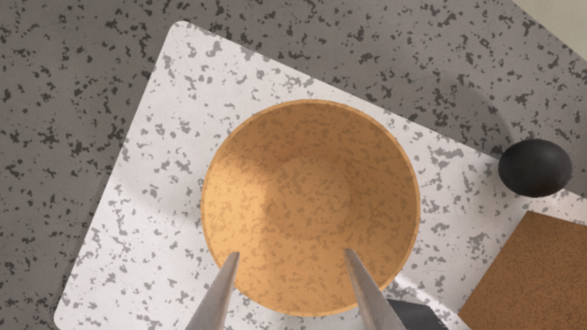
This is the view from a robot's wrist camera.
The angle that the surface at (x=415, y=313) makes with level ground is 90°.
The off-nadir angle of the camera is 3°.
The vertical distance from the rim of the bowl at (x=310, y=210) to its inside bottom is 3.8cm.
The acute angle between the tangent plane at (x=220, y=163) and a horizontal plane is 57°.
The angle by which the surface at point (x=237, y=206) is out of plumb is 41°.
